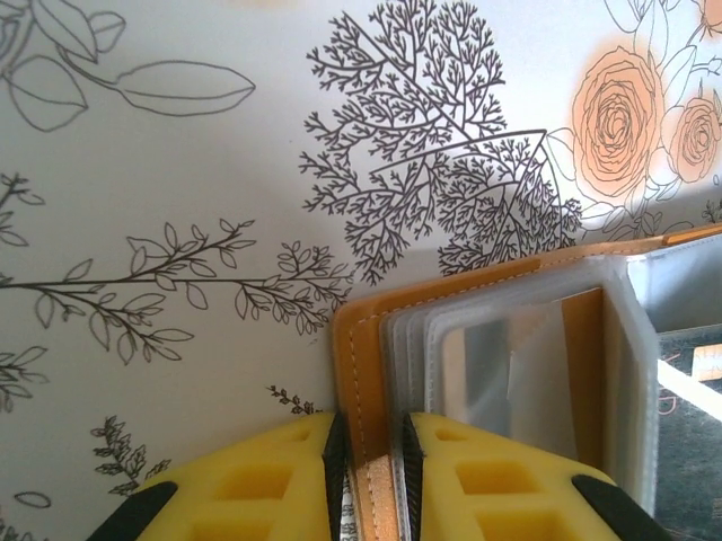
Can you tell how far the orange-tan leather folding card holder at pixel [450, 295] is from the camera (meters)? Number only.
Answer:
0.099
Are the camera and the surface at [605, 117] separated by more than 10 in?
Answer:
no
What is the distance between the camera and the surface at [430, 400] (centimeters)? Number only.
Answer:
9.2
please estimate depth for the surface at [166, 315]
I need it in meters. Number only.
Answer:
0.074
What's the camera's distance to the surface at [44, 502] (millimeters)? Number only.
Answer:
71
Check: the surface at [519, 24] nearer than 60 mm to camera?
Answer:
no
